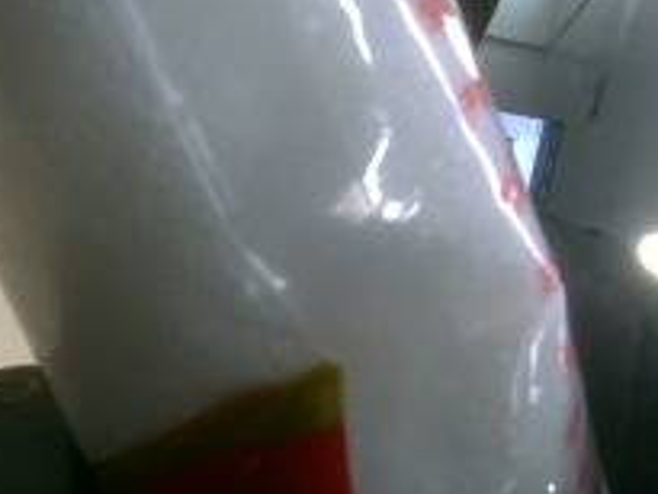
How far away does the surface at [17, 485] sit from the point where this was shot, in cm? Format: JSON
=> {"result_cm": 6.2}
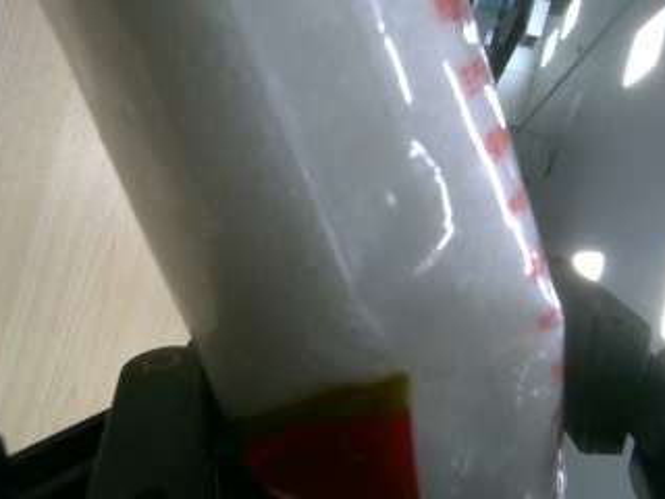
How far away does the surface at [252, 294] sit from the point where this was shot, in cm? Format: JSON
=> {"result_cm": 6.2}
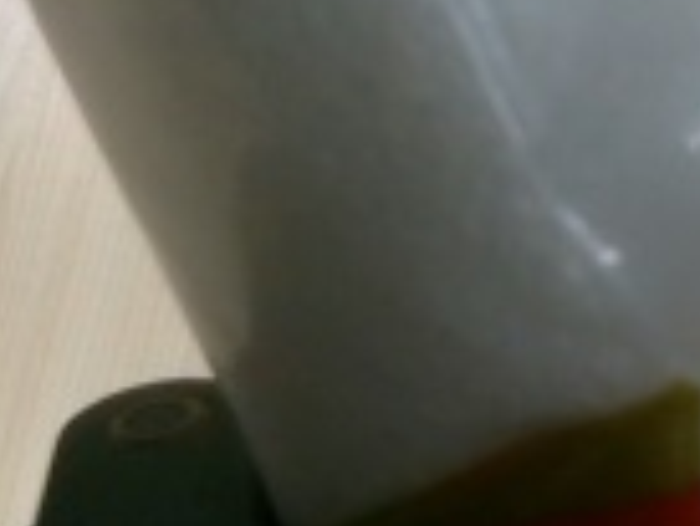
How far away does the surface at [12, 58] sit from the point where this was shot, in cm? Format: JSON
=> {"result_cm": 31.2}
